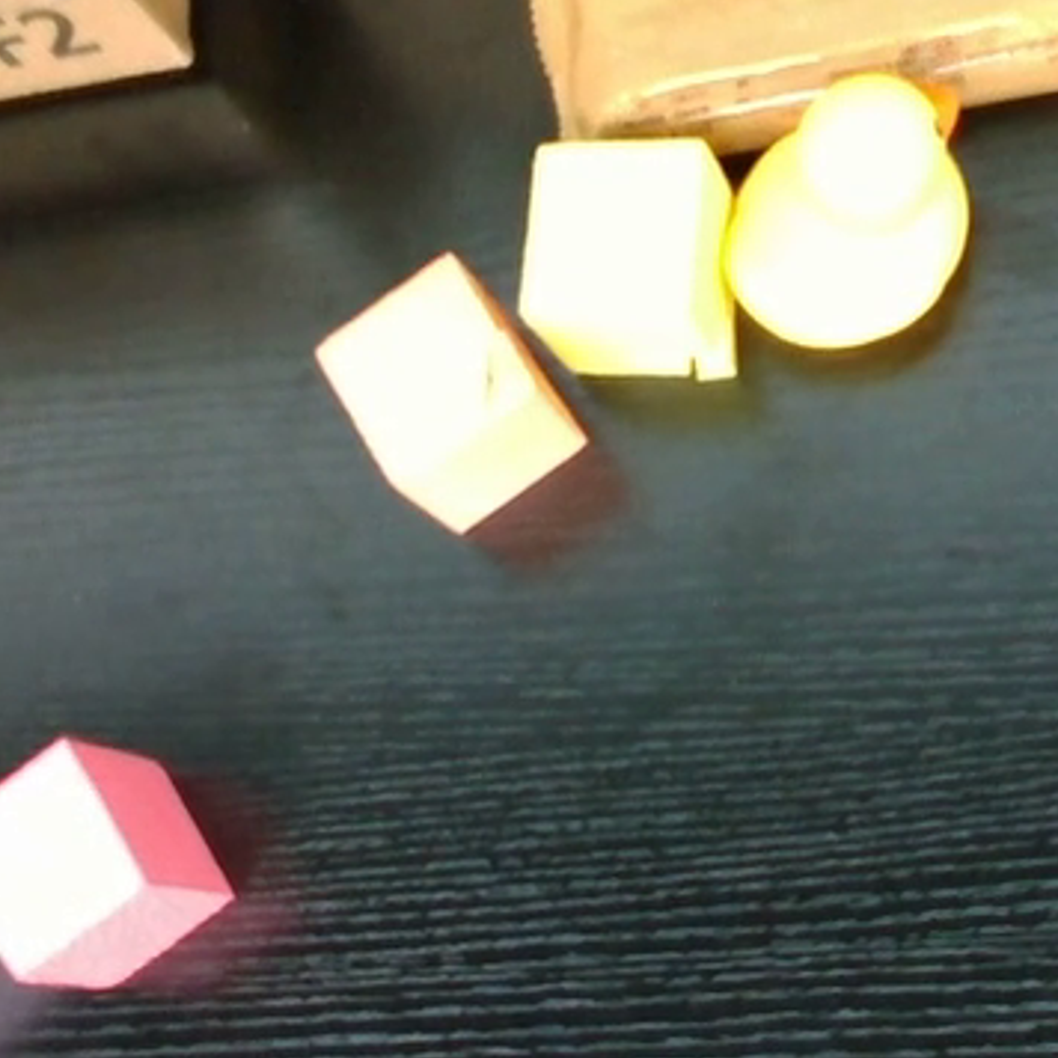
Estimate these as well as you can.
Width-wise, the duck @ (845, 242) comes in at 47 millimetres.
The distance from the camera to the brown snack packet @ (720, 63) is 372 millimetres.
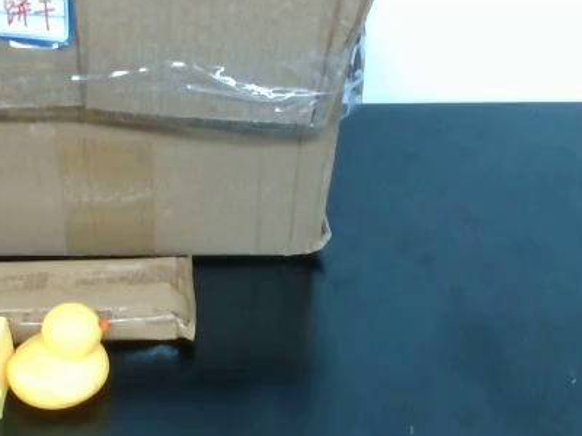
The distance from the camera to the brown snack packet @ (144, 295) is 467 millimetres.
